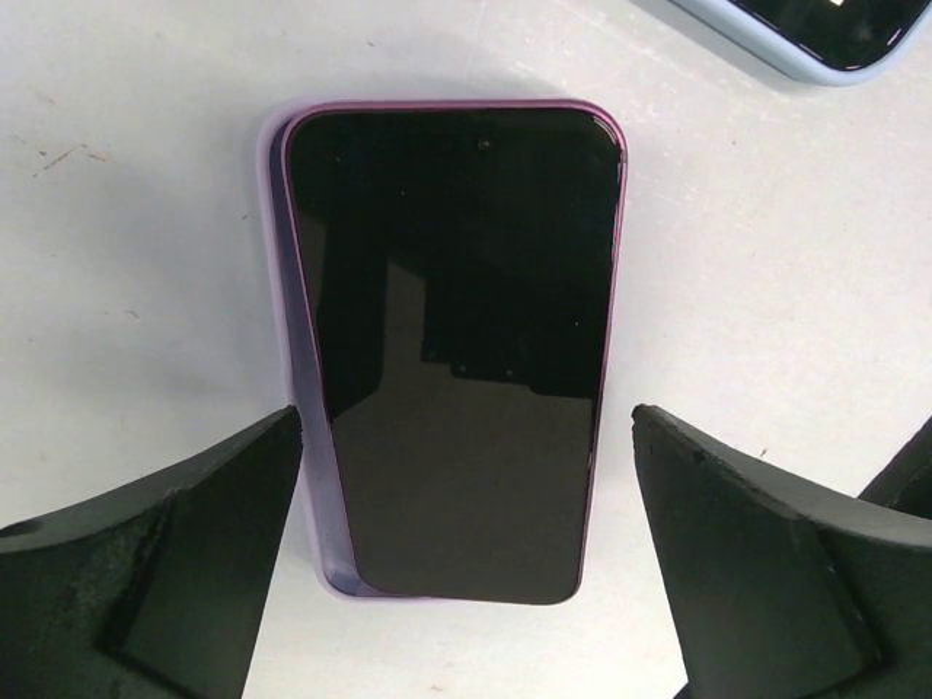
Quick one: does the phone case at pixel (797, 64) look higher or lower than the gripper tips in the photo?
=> higher
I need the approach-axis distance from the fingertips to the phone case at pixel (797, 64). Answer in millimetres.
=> 47 mm
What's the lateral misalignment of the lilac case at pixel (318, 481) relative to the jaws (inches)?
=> 1.8 in to the left
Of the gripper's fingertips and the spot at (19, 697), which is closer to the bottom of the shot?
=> the spot at (19, 697)
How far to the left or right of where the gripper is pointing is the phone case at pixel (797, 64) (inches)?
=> 2.9 in to the right
